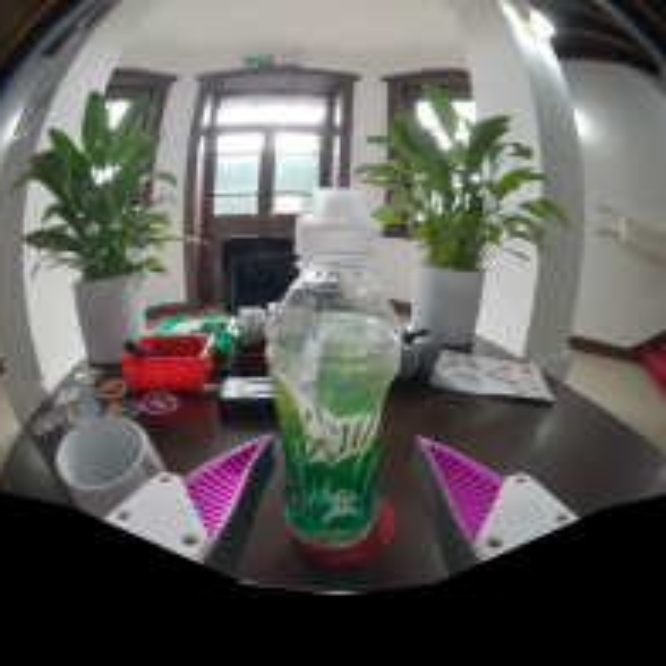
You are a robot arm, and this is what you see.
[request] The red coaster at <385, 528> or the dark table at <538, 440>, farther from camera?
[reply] It's the dark table.
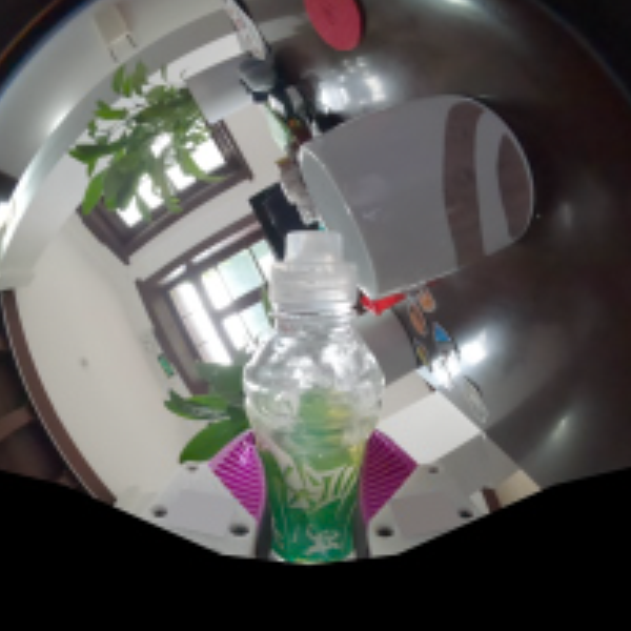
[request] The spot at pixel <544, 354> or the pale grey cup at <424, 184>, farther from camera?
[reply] It's the spot at pixel <544, 354>.
